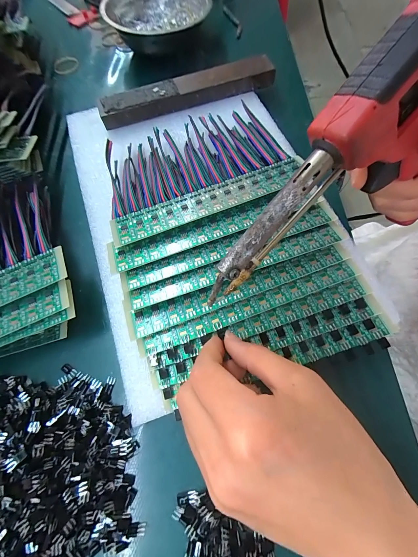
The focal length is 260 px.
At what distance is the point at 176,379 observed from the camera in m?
0.175

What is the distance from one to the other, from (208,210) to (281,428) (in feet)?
0.485

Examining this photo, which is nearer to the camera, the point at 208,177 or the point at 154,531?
the point at 154,531

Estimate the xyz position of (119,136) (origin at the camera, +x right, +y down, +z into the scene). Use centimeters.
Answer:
(-9.4, -14.9, 27.0)

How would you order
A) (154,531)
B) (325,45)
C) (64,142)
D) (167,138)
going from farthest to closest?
(325,45), (64,142), (167,138), (154,531)

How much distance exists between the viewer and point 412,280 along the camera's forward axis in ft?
0.981

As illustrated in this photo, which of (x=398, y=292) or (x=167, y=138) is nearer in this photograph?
(x=167, y=138)

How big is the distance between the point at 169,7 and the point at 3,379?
0.473 meters

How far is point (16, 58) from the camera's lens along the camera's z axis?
1.046 ft

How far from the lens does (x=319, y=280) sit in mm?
184

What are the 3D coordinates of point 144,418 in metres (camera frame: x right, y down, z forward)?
(-0.044, 0.095, 0.173)

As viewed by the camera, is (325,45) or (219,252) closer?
(219,252)

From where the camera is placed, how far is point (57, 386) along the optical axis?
19.0 centimetres

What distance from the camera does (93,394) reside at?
185 mm

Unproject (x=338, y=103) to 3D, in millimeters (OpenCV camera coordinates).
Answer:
(65, -87, 128)

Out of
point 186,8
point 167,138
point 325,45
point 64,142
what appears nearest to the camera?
point 167,138

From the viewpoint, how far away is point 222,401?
0.108 meters

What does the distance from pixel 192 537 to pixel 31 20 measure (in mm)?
654

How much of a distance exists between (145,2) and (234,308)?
439 mm

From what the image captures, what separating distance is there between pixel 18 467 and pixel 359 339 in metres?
0.232

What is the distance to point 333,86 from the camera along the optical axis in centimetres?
137.4

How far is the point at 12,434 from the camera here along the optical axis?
167 millimetres

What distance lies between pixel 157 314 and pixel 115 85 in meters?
0.320
